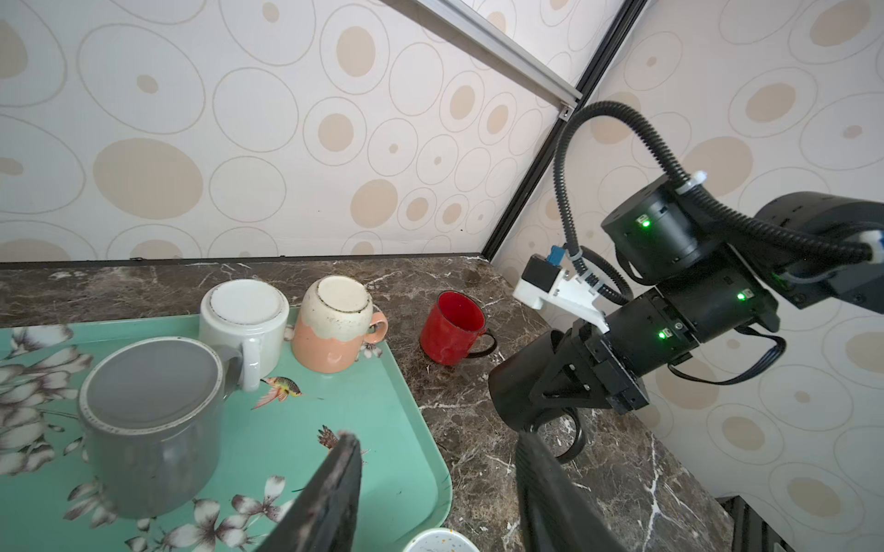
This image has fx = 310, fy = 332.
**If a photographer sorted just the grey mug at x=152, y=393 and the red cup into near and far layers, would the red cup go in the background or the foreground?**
the background

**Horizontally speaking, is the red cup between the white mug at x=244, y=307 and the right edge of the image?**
yes

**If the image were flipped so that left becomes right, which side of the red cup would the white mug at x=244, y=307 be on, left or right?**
right

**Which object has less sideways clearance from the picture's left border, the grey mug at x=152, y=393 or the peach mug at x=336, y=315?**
the grey mug

